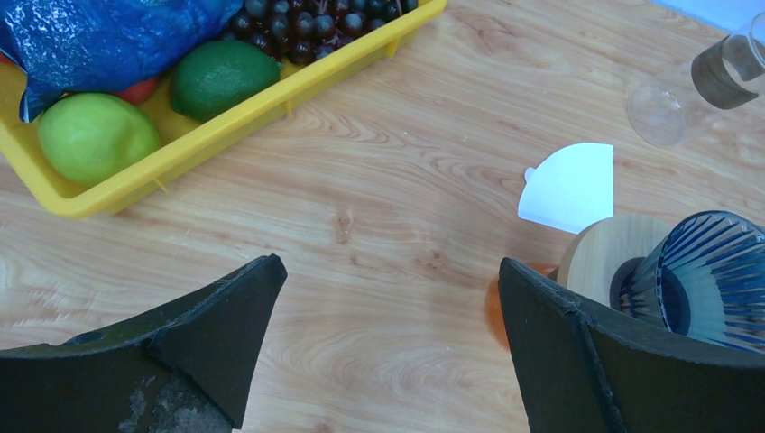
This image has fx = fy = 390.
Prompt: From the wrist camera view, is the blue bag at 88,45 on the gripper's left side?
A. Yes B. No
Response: A

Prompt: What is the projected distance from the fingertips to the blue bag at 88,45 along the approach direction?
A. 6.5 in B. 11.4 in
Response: A

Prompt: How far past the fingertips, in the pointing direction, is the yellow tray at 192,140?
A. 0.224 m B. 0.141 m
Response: B

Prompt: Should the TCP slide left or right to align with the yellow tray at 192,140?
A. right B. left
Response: B

